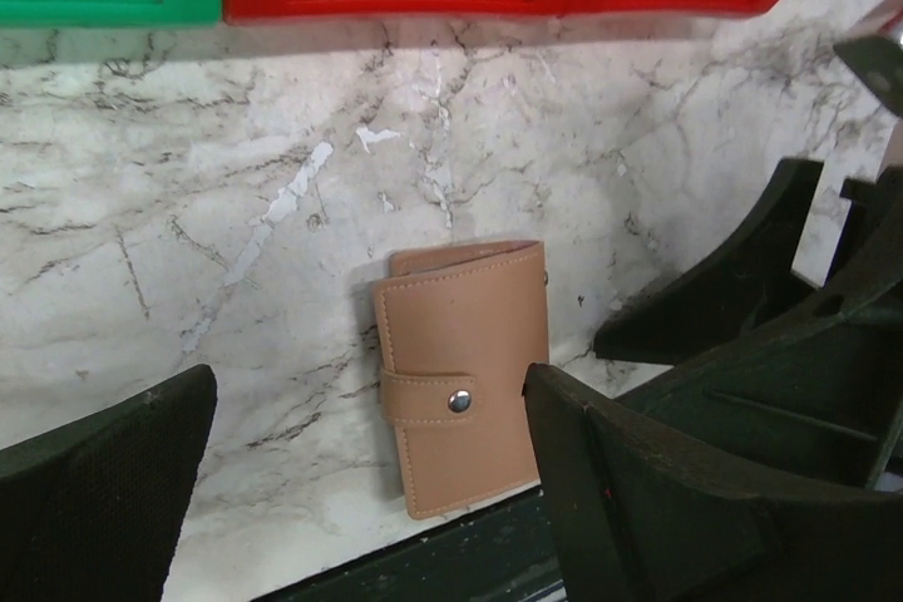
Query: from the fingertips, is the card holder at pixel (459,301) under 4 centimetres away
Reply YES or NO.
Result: NO
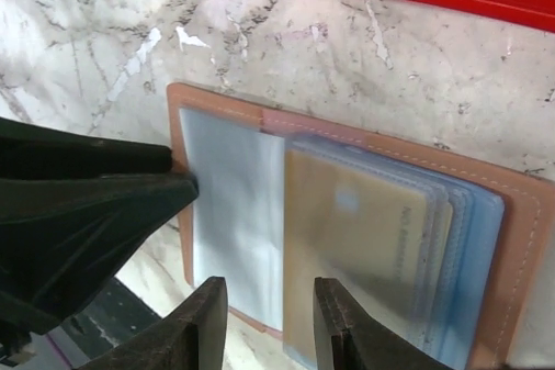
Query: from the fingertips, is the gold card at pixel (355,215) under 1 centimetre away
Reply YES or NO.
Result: NO
